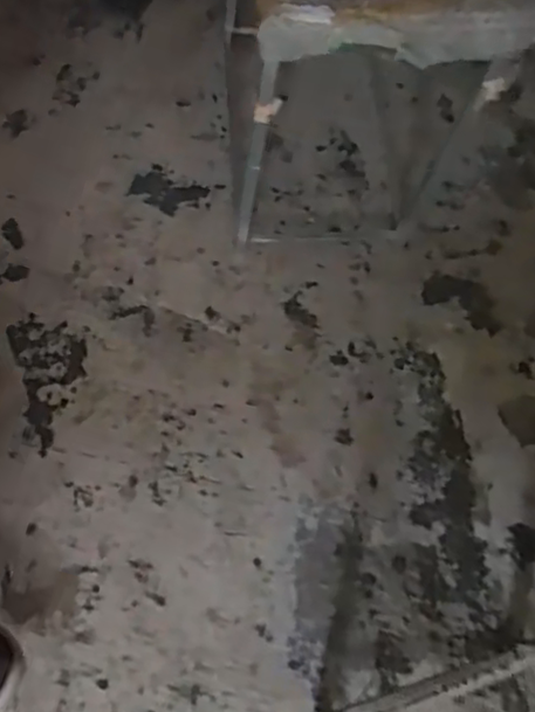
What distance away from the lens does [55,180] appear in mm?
1253

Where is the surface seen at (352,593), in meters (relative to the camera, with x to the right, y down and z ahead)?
(0.112, 0.313, 1.124)

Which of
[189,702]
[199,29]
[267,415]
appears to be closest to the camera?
[189,702]

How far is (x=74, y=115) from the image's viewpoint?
1302mm

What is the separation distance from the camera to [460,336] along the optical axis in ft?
4.110

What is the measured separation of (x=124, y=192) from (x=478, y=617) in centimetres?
83.5

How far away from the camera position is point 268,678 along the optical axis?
1081mm

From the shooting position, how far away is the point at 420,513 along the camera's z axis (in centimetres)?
116.5

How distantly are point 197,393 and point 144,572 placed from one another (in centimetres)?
26.1

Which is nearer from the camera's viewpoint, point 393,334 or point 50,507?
point 50,507

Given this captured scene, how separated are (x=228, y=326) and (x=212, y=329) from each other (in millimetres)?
27

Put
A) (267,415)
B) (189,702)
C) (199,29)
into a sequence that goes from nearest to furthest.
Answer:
1. (189,702)
2. (267,415)
3. (199,29)

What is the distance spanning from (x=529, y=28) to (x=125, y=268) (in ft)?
2.428

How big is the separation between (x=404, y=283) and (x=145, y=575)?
60.9 cm

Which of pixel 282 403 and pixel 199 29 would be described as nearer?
pixel 282 403

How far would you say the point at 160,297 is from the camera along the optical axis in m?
1.226

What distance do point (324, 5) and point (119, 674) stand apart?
2.891 feet

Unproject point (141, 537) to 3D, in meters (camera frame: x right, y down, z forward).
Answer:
(-0.184, 0.248, 1.114)

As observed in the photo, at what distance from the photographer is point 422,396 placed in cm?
121.3

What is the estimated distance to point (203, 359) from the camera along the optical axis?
1207 mm

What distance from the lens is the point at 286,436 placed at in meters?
1.178

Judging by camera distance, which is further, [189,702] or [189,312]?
[189,312]

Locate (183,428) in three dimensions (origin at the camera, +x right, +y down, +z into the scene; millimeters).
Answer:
(-133, 104, 1174)
